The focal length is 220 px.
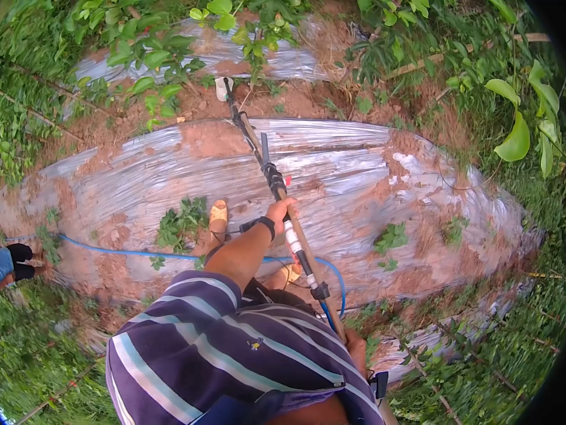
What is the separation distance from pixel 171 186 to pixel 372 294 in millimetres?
1425

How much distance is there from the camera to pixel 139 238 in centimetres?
112.5

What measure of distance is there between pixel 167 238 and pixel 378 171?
1315mm

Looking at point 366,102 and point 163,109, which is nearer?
point 163,109

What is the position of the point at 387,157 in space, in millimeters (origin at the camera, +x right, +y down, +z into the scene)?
(700, -353, 1295)

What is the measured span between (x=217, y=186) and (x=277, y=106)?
57.3cm

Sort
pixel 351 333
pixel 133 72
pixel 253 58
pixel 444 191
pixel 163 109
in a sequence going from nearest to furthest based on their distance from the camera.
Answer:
pixel 351 333 < pixel 163 109 < pixel 253 58 < pixel 133 72 < pixel 444 191

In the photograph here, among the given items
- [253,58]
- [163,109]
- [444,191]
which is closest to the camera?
[163,109]

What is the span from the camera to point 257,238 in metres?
0.504

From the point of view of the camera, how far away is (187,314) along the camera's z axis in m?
0.222

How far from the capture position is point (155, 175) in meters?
1.114

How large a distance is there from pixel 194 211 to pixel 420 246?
1.470m

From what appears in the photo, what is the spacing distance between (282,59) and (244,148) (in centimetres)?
66.6

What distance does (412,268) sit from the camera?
130.1cm

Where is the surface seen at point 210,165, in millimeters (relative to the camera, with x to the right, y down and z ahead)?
(-407, -262, 1163)

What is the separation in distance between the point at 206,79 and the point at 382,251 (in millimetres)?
1474

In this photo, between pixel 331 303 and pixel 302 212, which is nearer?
pixel 331 303

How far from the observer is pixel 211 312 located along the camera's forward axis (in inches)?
9.54

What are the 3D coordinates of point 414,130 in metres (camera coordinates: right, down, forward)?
(0.980, -0.580, 1.302)

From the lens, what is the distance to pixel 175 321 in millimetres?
187

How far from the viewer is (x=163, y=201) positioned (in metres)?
1.137

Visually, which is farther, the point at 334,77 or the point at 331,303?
the point at 334,77

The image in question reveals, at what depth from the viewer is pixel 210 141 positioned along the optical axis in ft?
3.825
